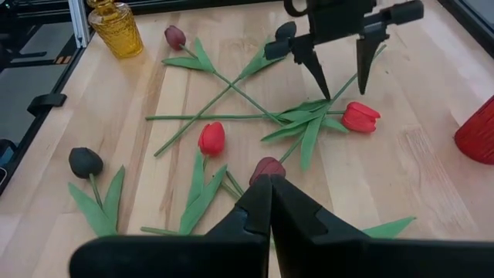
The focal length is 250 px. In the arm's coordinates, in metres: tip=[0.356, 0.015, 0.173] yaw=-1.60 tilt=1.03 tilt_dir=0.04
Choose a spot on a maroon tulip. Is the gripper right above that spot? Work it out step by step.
Maroon tulip: at (266, 166)
Going straight down, the gripper lands at: (281, 267)
Gap right in the image ≈ -0.008 m
Gap up in the image ≈ 0.101 m
Image right, in the arm's axes = (cos(yaw), sin(yaw)) = (cos(-1.60), sin(-1.60)) = (-0.029, -1.000)
Image up, in the arm's axes = (-sin(yaw), cos(yaw)) = (1.000, -0.029)
Move = gap right × image right + gap up × image up = -0.008 × (-0.029, -1.000) + 0.101 × (1.000, -0.029) = (0.101, 0.005) m
Goal = tip + move = (0.356, 0.015) + (0.101, 0.005) = (0.457, 0.020) m
Distance to move = √(0.101² + 0.005²) = 0.101 m
Lined up (within 0.02 m)? 0.101 ≥ 0.02, so no
